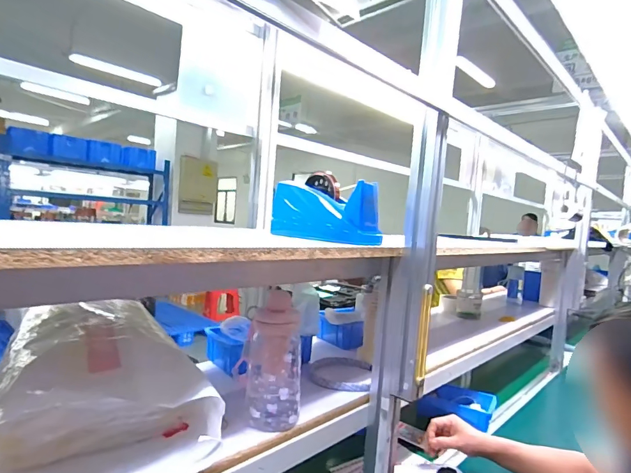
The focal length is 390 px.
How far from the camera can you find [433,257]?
633 mm

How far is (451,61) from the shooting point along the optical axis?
621mm

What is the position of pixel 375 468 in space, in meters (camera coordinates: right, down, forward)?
(0.102, 0.390, 0.663)

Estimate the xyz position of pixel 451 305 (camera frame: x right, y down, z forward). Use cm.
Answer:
(47.9, 24.3, 138.2)

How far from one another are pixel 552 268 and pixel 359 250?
1.249m

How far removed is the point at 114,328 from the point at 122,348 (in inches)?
1.80

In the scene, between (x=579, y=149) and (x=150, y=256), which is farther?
(x=579, y=149)

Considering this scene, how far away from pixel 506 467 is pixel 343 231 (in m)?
0.658

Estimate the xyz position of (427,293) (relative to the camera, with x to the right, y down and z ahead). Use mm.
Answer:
(177, 89, 621)

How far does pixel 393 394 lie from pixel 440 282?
6.171 feet

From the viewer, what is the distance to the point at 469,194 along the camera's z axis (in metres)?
1.715

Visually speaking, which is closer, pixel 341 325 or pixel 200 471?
pixel 200 471

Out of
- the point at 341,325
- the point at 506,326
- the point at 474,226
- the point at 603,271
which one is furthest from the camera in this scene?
the point at 603,271

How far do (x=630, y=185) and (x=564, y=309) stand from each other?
3.646ft

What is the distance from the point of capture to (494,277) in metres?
2.411

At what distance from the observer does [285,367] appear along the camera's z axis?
551mm

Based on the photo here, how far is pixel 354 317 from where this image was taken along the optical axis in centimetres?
91.0

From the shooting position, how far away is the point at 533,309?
158.1cm

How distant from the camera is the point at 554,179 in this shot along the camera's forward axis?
2246mm

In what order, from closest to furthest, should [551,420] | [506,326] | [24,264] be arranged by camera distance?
[24,264] → [506,326] → [551,420]

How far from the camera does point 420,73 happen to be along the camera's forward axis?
24.86 inches

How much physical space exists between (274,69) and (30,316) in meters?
0.667
